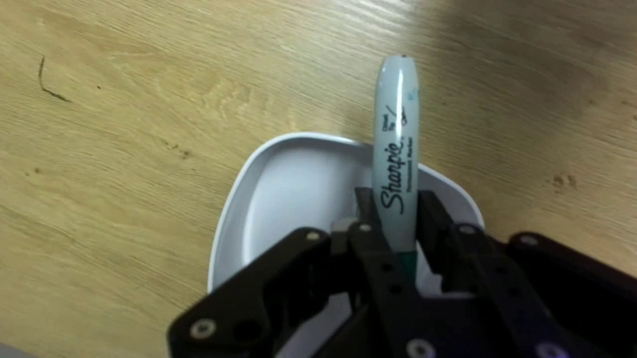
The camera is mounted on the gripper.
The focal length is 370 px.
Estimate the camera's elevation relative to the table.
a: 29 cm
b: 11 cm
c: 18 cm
a
